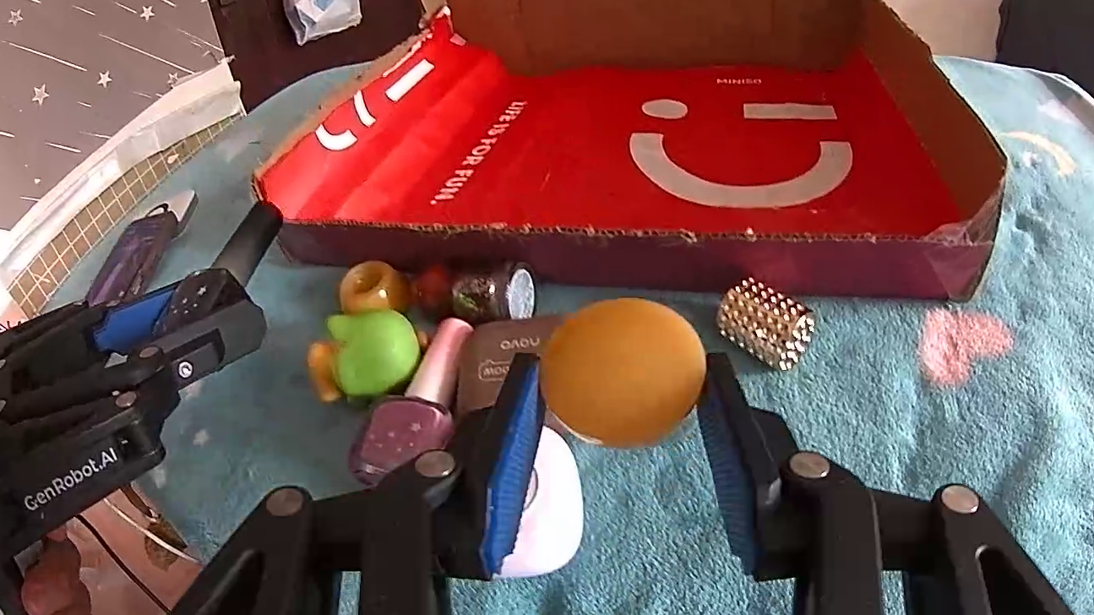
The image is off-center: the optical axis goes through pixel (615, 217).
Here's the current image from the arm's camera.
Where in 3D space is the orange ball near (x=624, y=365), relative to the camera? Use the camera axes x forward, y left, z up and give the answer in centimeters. (10.6, -0.1, -2.7)
